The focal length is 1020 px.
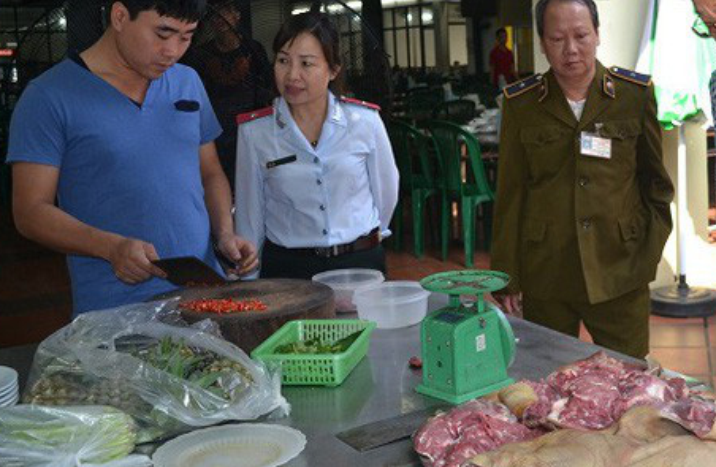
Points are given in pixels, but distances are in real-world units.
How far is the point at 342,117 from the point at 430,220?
4970mm

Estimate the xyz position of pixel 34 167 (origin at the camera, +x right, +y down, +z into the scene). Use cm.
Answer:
(-79, -16, 254)

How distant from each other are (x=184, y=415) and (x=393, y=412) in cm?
38

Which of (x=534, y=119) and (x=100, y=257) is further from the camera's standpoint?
(x=534, y=119)

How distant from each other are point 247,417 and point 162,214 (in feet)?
3.09

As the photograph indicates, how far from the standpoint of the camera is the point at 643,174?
10.9 feet

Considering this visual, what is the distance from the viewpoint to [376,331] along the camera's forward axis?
241 cm

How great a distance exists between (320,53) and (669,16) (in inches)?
94.7

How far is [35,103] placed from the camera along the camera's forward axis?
101 inches

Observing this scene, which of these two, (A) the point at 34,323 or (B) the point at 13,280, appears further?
(B) the point at 13,280

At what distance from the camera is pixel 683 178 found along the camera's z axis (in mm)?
5403

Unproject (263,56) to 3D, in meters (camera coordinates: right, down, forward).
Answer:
(-0.34, -0.63, 3.68)

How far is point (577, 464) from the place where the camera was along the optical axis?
1.37 meters

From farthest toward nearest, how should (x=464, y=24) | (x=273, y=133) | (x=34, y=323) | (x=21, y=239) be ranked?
1. (x=464, y=24)
2. (x=21, y=239)
3. (x=34, y=323)
4. (x=273, y=133)

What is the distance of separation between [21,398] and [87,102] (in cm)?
91

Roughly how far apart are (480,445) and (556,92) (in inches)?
77.1

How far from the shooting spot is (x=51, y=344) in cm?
201

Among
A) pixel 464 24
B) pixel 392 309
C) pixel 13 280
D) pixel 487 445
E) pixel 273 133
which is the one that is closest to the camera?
pixel 487 445

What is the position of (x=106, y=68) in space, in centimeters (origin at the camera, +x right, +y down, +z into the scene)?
(-64, -42, 266)

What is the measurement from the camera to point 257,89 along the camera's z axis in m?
3.63

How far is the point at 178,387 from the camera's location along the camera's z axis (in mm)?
1831

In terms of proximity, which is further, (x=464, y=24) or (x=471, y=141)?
(x=464, y=24)

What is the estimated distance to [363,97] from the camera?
13.2 feet
